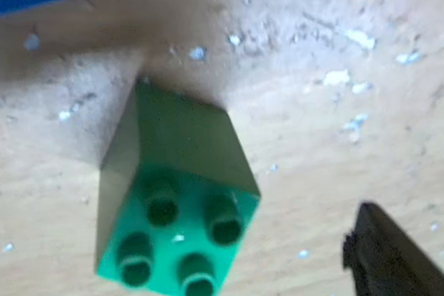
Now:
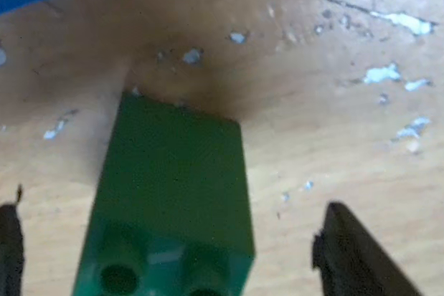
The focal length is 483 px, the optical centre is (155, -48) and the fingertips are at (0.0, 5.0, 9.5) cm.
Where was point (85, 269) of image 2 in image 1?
[130, 205]
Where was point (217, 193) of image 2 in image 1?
[226, 152]
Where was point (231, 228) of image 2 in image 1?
[240, 179]
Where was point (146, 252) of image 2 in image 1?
[181, 190]
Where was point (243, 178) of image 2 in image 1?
[241, 149]
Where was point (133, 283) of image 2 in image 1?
[172, 214]
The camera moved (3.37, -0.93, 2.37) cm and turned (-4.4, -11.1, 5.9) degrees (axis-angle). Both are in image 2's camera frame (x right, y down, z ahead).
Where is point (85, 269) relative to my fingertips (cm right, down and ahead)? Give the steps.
Same point in image 1: (130, 205)
Lens distortion: small
Without the rotation = (130, 205) rotated by (4.4, 11.1, -5.9) degrees = (247, 159)
Parallax in x = 247 − 85 = 162 px
Pixels from centre = 247 − 155 = 92 px
Depth = (focal length × move right − pixels from centre × move ahead) / parallax = (483 × 3.37 − 92 × 2.37) / 162 = (1627.71 − 218.04) / 162 = 1409.67 / 162 = 8.7 cm
Right of the camera ≈ -1.3 cm
Down from the camera ≈ 5.4 cm
Offset = (right, down, depth) − fingertips = (-1.3, 5.4, 8.7) − (0.0, 5.0, 9.5) = (-1.3, 0.4, -0.8) cm
Between the fingers? yes
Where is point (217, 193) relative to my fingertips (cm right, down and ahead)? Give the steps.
Same point in image 1: (226, 152)
Lens distortion: small
Without the rotation = (226, 152) rotated by (4.4, 11.1, -5.9) degrees = (341, 106)
Parallax in x = 341 − 217 = 124 px
Pixels from centre = 341 − 155 = 186 px
Depth = (focal length × move right − pixels from centre × move ahead) / parallax = (483 × 3.37 − 186 × 2.37) / 124 = (1627.71 − 440.82) / 124 = 1186.89 / 124 = 9.6 cm
Right of the camera ≈ 1.2 cm
Down from the camera ≈ 4.5 cm
Offset = (right, down, depth) − fingertips = (1.2, 4.5, 9.6) − (0.0, 5.0, 9.5) = (1.2, -0.5, 0.1) cm
Between the fingers? yes
